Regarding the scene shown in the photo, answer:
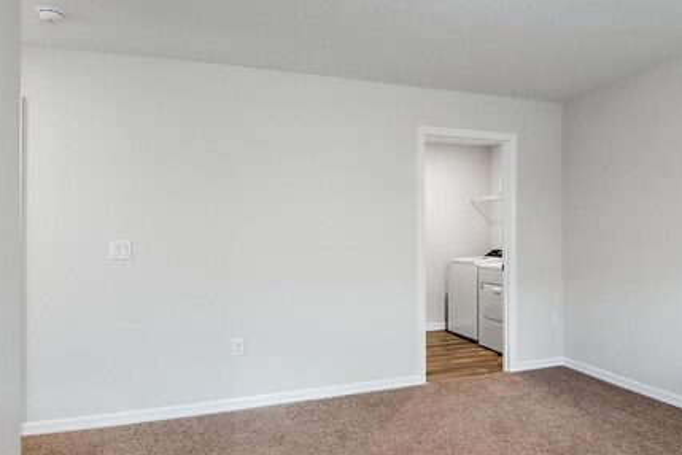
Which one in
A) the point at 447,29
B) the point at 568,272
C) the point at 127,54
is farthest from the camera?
the point at 568,272

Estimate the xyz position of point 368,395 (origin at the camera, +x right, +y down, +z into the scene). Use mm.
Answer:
(215, 1281, 3637)

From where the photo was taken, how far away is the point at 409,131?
392cm

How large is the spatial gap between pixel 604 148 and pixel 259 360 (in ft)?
10.5

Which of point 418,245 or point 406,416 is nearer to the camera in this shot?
point 406,416

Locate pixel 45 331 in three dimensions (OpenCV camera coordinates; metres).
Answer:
(-1.81, 0.66, 3.22)

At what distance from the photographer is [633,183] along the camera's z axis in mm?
3531

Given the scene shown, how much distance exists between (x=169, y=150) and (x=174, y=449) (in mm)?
1893

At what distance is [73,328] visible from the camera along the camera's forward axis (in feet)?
10.7

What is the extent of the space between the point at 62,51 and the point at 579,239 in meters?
4.09

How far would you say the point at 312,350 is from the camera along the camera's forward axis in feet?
11.9

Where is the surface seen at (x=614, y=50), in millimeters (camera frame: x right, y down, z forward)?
(1798, -1163, 3054)

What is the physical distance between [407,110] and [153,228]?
209cm

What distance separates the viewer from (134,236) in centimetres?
337

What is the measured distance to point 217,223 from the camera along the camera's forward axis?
351cm

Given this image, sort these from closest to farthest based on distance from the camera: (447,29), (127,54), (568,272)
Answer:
(447,29) → (127,54) → (568,272)

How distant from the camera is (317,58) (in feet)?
11.1

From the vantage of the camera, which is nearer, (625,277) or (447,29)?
(447,29)

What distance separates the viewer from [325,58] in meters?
3.37

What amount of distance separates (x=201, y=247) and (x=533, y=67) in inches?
105

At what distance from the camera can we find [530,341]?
4150 mm

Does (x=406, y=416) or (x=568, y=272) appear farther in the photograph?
(x=568, y=272)

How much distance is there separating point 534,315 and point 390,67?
2476 mm
